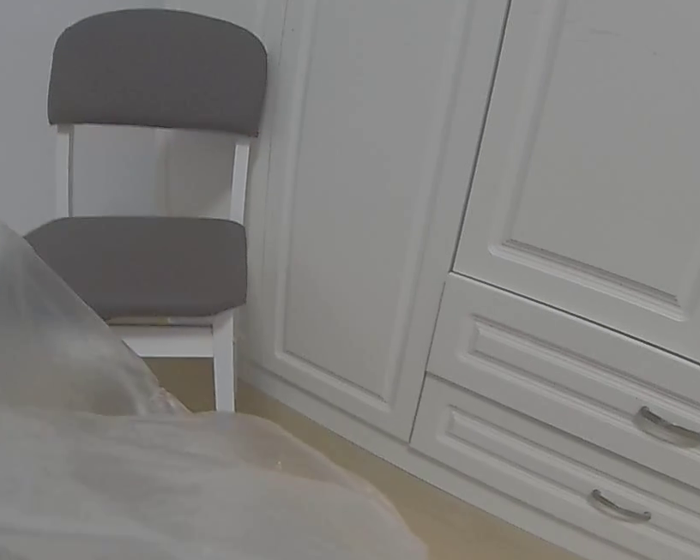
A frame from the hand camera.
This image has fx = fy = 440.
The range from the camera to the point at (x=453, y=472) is 78.1 cm.
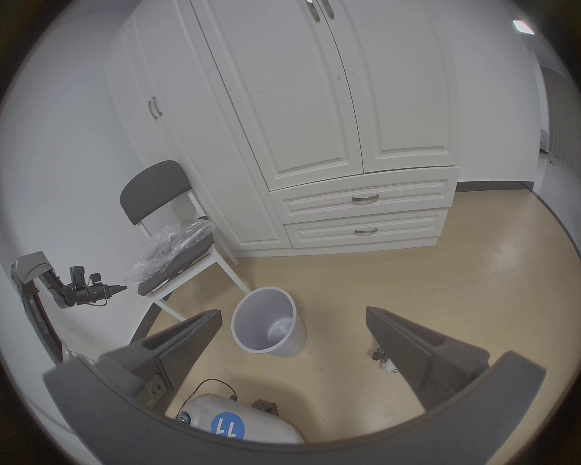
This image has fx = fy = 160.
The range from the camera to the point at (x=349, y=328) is 54.6 cm.
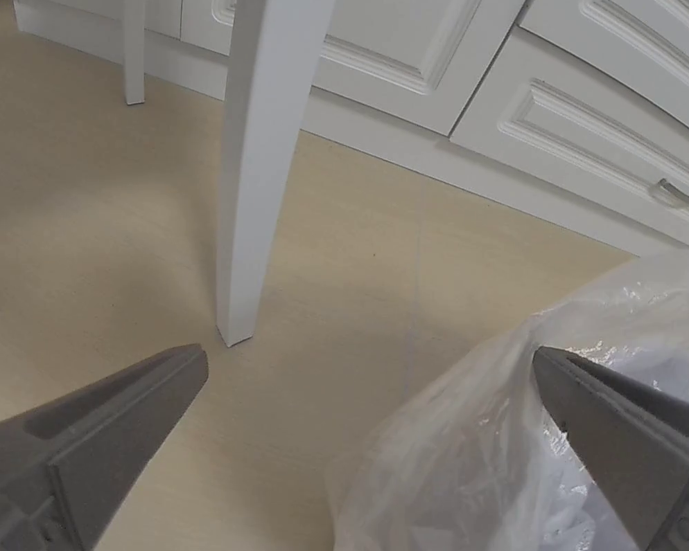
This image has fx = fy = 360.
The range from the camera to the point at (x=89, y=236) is 33.0 cm.
